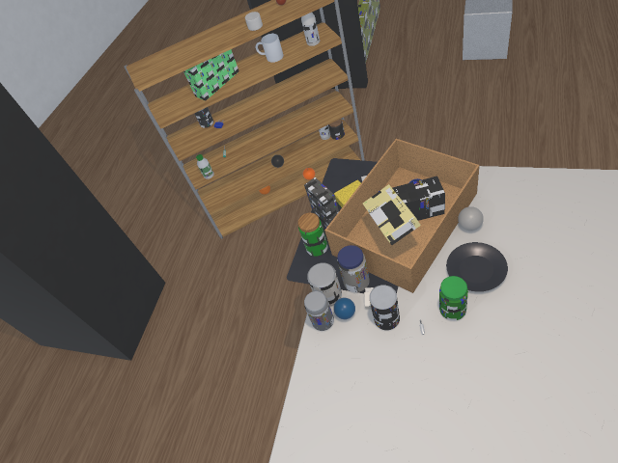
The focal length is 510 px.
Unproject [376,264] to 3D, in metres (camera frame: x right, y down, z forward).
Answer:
(0.177, 0.088, 1.351)

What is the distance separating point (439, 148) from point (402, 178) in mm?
1326

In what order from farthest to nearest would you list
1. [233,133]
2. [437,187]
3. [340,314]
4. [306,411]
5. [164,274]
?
[164,274] → [233,133] → [437,187] → [340,314] → [306,411]

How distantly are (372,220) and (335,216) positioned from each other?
0.161m

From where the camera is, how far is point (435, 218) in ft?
4.825

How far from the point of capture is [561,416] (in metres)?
1.104

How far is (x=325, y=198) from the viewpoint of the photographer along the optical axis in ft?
4.437

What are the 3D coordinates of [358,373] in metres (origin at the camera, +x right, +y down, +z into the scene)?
(0.121, 0.347, 1.250)

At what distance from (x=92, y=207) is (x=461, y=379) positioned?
1583 mm

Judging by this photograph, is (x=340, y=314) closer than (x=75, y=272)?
Yes

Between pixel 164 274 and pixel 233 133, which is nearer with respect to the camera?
pixel 233 133

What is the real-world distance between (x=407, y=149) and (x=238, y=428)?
4.394ft

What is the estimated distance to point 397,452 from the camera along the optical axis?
1.127 m

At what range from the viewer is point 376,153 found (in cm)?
287.5

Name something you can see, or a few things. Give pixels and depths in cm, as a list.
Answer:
- jar (352, 268): 128.9 cm
- box (322, 202): 135.1 cm
- can (324, 282): 129.3 cm

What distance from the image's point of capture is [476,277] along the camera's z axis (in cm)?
133.5

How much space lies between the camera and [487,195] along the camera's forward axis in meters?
1.487

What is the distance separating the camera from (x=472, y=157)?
2716 millimetres
